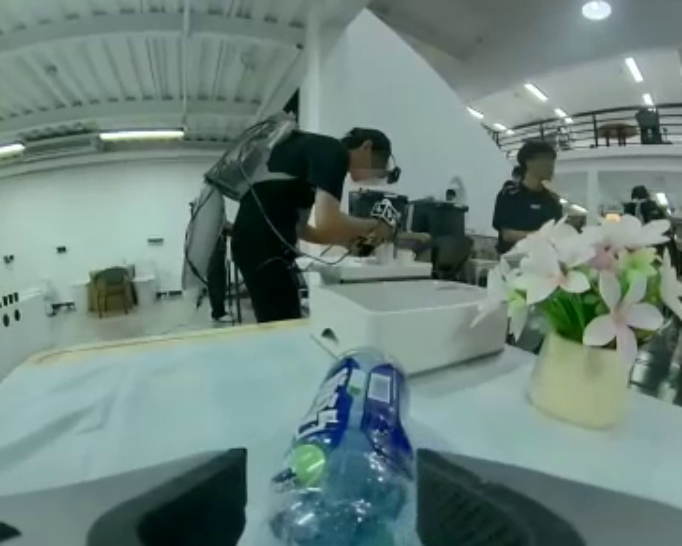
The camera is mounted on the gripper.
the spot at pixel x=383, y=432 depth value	12.6 cm.
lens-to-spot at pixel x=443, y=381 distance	30.5 cm.
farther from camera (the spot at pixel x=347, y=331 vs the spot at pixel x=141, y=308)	The spot at pixel x=141, y=308.
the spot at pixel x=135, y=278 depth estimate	404.8 cm.
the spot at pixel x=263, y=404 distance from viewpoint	25.4 cm.
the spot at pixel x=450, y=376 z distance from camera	31.9 cm.
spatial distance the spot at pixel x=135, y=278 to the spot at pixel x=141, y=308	65.4 cm.
